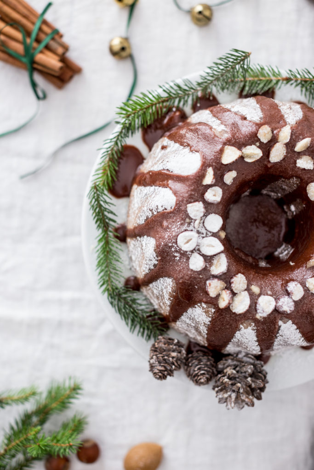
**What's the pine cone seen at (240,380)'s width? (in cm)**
about 5 cm

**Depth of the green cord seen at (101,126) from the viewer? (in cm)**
about 60 cm

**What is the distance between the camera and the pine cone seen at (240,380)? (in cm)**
about 50 cm

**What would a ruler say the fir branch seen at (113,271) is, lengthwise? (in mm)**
about 133 mm

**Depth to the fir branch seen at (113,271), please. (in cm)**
about 54 cm

